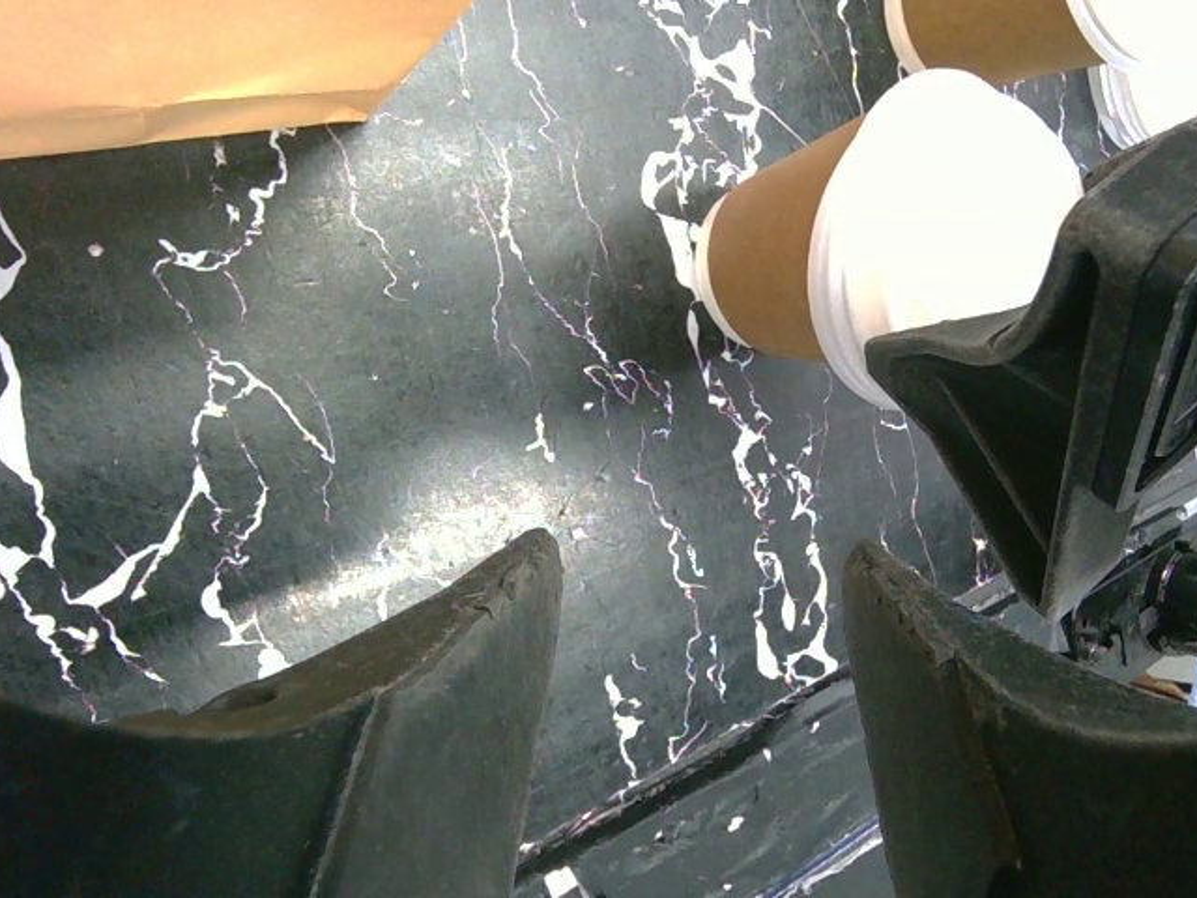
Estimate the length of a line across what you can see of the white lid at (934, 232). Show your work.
True size ≈ 9.0 cm
Opposite edges: (844, 382), (1014, 99)
Size in pixels = sqrt((1014 - 844)^2 + (382 - 99)^2) = 330 px
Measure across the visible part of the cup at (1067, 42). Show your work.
True size ≈ 10.9 cm
Opposite edges: (891, 42), (1190, 42)
Size in pixels = 1190 - 891 = 299 px
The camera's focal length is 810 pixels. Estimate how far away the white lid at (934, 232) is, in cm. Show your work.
Depth = focal length * true size / size in pixels = 810 * 9.0 / 330 = 22.1 cm
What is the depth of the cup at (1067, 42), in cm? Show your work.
Depth = focal length * true size / size in pixels = 810 * 10.9 / 299 = 29.5 cm
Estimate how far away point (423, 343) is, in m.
0.239
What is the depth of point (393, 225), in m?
0.232
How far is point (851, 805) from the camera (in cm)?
36.1
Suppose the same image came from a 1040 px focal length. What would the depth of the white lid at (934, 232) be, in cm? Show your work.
Depth = focal length * true size / size in pixels = 1040 * 9.0 / 330 = 28.4 cm
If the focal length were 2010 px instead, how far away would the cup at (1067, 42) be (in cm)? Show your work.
Depth = focal length * true size / size in pixels = 2010 * 10.9 / 299 = 73.3 cm
